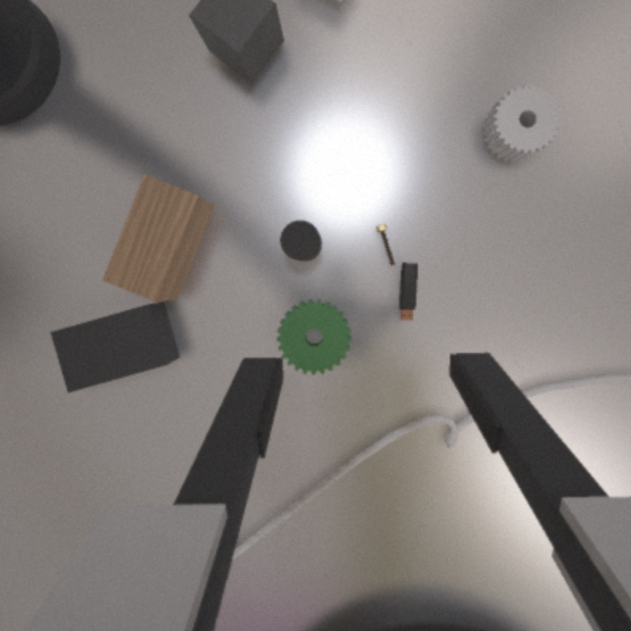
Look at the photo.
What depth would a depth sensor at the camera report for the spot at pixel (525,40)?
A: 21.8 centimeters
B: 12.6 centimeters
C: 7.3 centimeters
A
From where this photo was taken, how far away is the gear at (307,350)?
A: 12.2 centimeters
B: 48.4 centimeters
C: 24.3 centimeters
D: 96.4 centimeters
C
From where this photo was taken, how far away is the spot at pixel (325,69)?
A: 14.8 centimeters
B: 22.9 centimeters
B
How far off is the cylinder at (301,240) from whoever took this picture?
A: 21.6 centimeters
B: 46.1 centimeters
A
